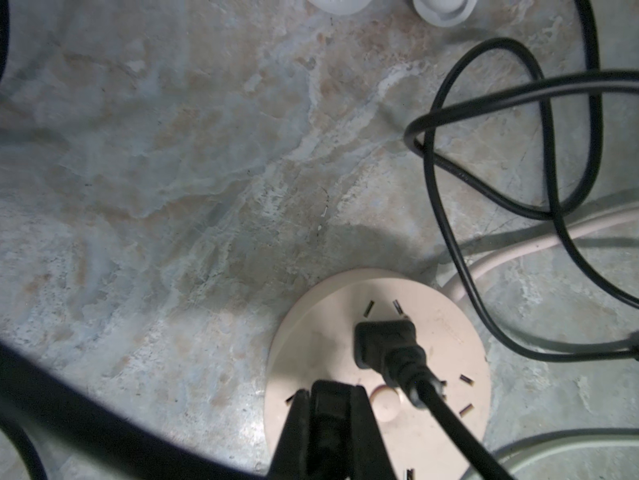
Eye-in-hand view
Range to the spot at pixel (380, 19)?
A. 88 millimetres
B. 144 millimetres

B

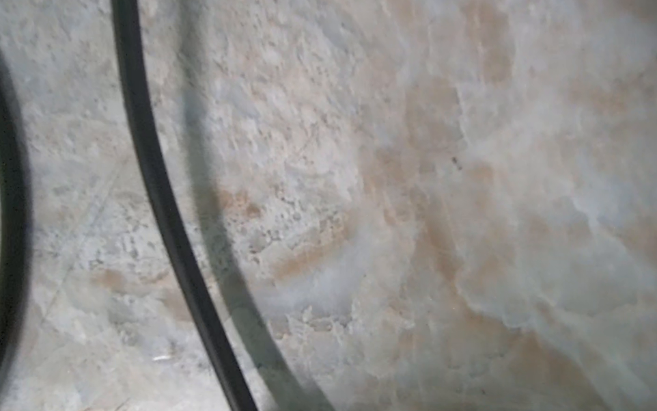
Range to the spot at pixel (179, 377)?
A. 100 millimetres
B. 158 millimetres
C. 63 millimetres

A

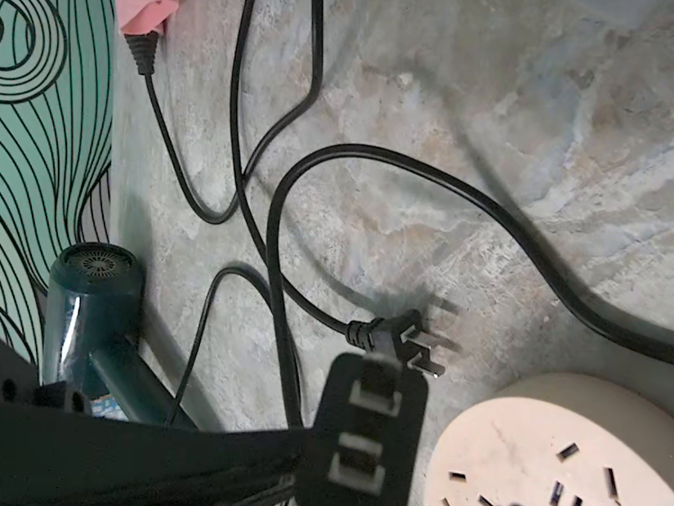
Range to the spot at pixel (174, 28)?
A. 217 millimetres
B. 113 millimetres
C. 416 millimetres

C

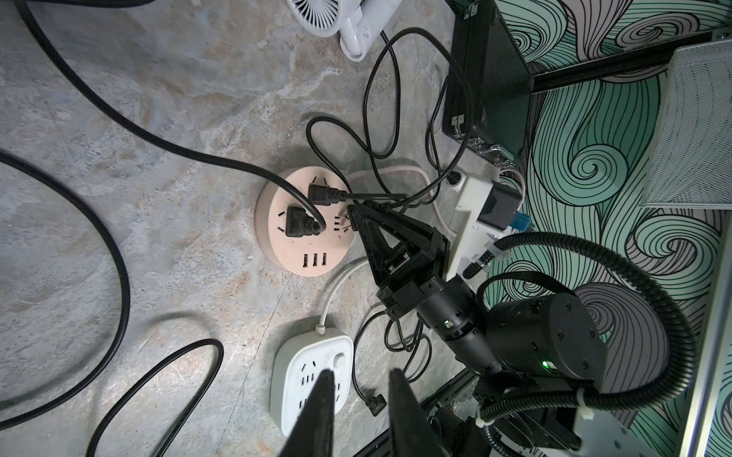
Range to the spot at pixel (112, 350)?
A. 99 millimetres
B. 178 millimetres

B

